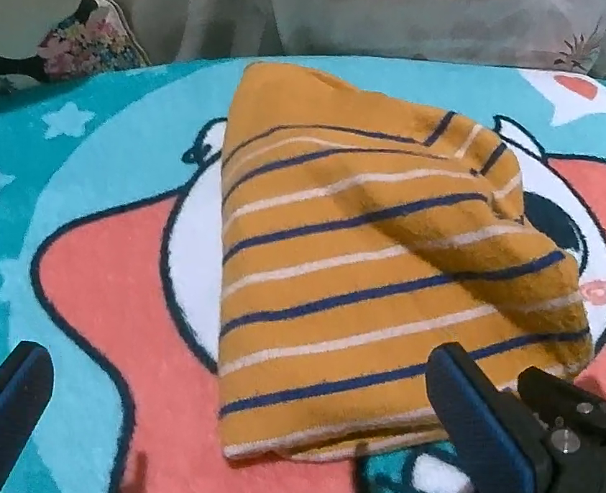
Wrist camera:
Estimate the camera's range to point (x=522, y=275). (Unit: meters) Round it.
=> 0.20 m
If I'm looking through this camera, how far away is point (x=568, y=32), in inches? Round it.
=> 16 in
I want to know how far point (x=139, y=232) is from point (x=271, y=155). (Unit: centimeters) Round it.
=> 12 cm
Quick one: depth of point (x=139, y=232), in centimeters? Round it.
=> 31 cm
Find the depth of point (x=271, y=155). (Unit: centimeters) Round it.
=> 26 cm
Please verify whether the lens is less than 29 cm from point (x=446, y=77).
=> nope
